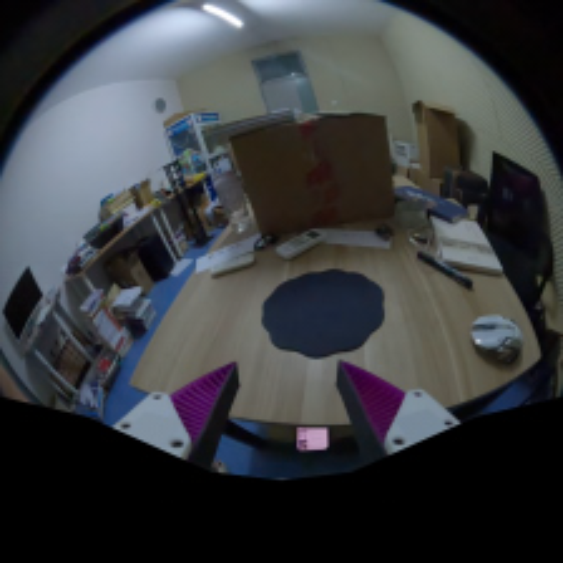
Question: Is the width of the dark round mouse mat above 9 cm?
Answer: Yes.

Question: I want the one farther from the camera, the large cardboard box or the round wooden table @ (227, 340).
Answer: The large cardboard box.

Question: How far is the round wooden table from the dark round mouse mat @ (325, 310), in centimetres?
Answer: 17.8 cm.

